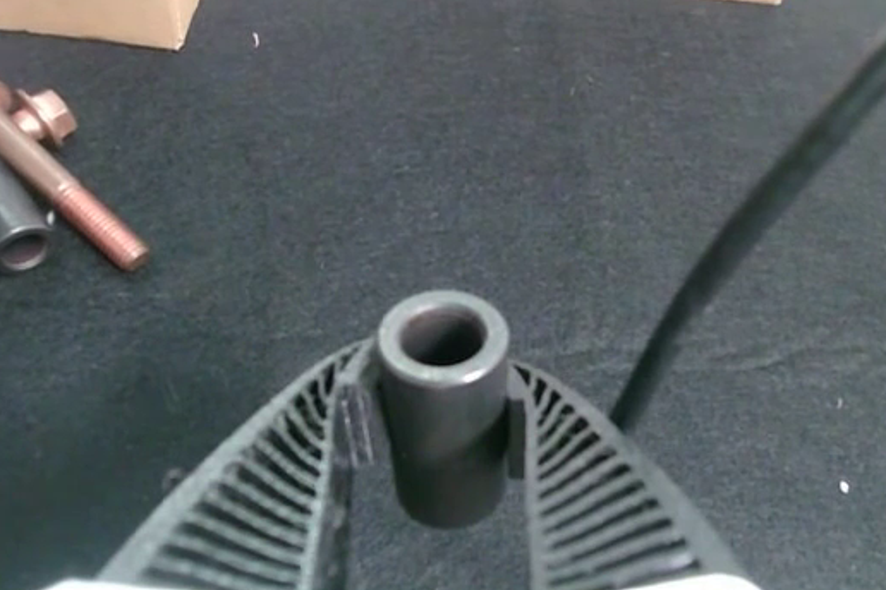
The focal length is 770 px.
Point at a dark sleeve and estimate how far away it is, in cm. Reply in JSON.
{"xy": [443, 439], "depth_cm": 11.8}
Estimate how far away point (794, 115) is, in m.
0.319
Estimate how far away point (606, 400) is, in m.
0.224
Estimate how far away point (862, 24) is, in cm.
37.3
